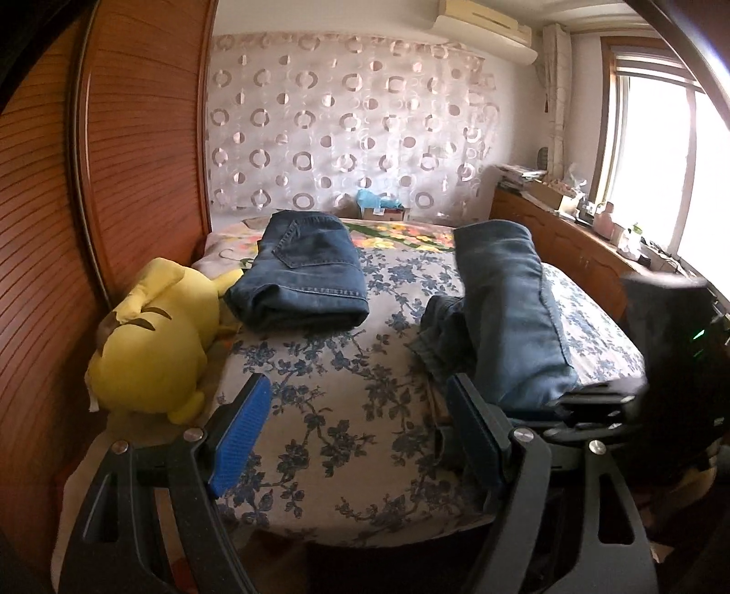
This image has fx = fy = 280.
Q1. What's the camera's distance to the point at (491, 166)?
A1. The distance between the lens and the point at (491, 166) is 1853mm.

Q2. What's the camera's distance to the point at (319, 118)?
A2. The distance between the lens and the point at (319, 118) is 1579mm.

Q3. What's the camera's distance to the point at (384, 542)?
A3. The distance between the lens and the point at (384, 542) is 157mm.

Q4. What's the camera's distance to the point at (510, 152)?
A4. The distance between the lens and the point at (510, 152) is 1787mm.

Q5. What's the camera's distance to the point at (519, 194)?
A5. The distance between the lens and the point at (519, 194) is 1719mm.

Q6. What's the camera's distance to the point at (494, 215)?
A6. The distance between the lens and the point at (494, 215) is 2036mm.

